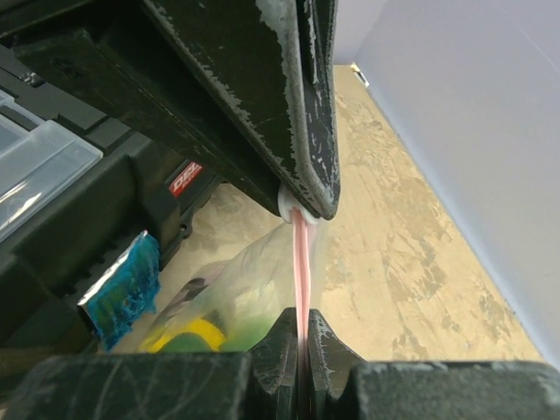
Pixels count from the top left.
depth at the spot at [69, 17] = 2.8 inches
the spot at [362, 173] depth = 23.6 inches
farther target (the spot at [152, 105], the spot at [144, 194]) = The spot at [144, 194]
